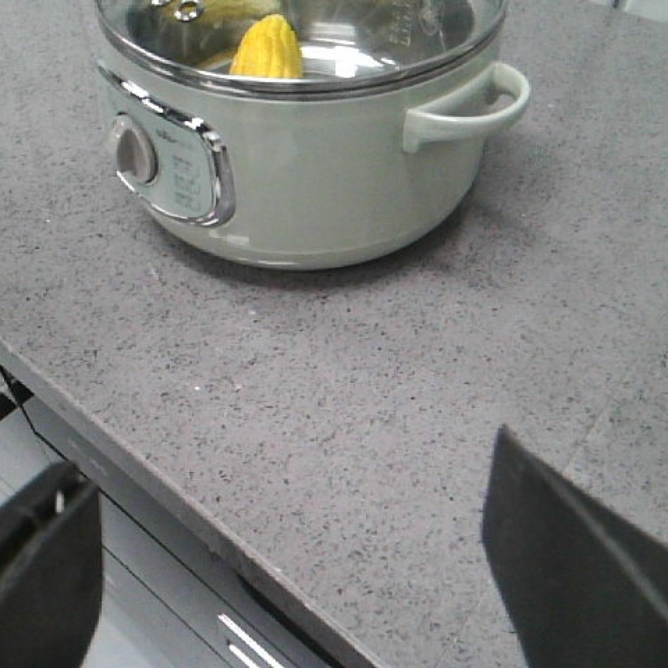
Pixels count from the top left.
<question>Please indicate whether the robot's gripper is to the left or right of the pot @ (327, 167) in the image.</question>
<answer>Left</answer>
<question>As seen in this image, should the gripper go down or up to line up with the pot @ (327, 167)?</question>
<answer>Up</answer>
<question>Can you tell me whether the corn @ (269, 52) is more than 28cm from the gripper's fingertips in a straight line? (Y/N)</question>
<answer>Y</answer>
